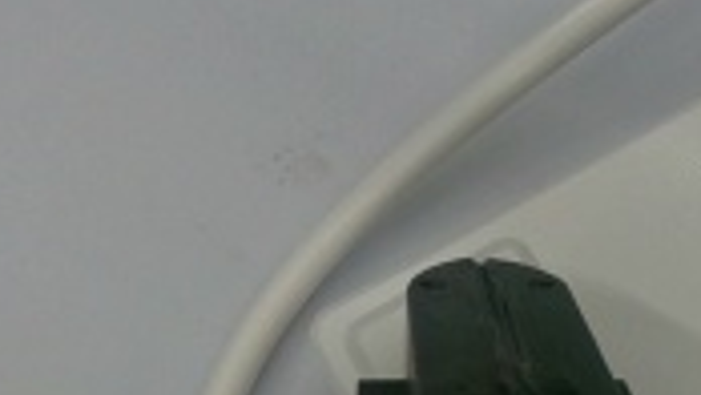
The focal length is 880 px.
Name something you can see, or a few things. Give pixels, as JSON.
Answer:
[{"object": "cable", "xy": [457, 118]}]

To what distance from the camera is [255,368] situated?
0.142 m

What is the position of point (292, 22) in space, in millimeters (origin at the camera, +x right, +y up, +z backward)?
(-11, 33, -173)

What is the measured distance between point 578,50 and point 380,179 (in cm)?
3.7

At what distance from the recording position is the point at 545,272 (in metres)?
0.115

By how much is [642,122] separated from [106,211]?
9.8 cm

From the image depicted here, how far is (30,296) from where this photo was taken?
160mm

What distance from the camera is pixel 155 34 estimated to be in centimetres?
17.6

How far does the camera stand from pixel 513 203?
153 millimetres

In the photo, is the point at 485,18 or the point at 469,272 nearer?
the point at 469,272

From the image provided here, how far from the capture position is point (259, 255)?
156mm

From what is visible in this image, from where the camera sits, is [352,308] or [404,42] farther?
[404,42]

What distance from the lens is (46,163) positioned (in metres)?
0.169

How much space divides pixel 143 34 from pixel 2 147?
34mm

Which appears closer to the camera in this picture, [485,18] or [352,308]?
[352,308]

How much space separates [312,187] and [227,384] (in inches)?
1.54

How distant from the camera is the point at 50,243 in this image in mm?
163

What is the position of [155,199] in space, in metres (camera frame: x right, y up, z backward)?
(-0.035, -0.001, -0.163)
